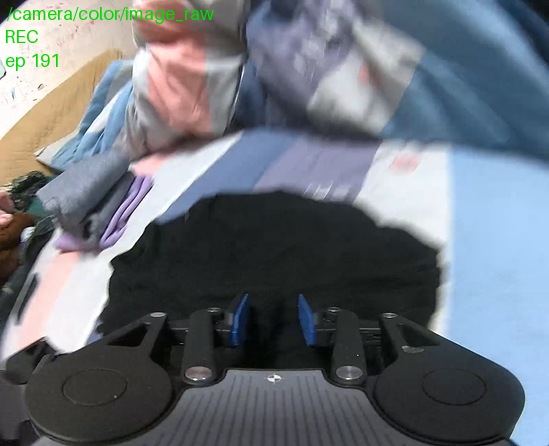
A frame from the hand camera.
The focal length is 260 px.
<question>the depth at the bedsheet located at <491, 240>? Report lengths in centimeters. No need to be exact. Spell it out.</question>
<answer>Nineteen centimetres.</answer>
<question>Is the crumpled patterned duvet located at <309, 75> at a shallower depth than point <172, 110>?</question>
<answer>Yes.</answer>
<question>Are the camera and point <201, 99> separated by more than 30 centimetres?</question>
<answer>Yes.</answer>
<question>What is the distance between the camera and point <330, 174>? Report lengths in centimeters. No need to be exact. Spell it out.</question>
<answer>Thirty-two centimetres.</answer>
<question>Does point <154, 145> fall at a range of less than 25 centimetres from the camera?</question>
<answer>No.</answer>
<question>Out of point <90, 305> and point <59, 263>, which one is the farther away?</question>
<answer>Point <59, 263>.</answer>
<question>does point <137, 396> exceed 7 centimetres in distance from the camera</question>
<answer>No.</answer>
